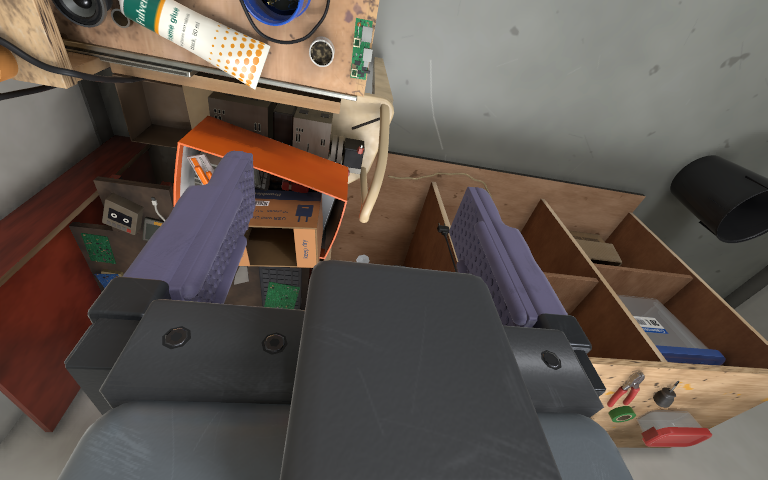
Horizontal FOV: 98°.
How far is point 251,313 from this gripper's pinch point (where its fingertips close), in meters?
0.095

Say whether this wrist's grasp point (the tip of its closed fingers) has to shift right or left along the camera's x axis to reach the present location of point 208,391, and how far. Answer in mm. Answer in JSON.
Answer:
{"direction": "left", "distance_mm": 19}

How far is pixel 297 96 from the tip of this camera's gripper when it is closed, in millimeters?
335

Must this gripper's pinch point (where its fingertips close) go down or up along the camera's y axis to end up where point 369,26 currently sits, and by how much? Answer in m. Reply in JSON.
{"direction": "up", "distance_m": 0.220}

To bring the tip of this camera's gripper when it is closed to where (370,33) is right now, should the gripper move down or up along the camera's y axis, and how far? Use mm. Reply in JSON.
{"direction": "up", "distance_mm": 214}

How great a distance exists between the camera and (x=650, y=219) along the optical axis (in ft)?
4.900

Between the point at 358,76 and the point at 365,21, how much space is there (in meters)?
0.058

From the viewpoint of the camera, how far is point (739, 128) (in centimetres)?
123.0

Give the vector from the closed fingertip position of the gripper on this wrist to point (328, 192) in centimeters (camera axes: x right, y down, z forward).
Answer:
(-8.3, -6.0, 40.8)

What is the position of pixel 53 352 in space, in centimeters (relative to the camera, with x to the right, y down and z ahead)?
(-82.9, 28.2, 84.1)

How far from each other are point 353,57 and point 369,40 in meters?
0.026

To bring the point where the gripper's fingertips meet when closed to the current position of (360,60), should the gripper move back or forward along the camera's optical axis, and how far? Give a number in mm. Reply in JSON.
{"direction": "forward", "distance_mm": 243}

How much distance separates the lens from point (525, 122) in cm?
116.9

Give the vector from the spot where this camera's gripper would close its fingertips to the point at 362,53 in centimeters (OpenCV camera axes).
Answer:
(-1.5, -19.9, 23.8)

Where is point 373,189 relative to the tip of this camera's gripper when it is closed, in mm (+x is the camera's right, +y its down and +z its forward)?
(-9, -72, 459)

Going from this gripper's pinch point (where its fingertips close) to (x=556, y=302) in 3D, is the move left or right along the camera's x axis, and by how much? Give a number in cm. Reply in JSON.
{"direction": "right", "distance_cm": 6.5}

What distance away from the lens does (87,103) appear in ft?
3.225

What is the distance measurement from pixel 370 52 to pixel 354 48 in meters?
0.020

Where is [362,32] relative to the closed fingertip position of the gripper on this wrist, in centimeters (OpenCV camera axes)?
(-1.4, -21.4, 22.3)

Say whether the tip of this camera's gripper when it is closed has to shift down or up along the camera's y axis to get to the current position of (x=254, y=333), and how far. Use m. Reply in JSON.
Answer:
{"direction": "down", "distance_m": 0.039}
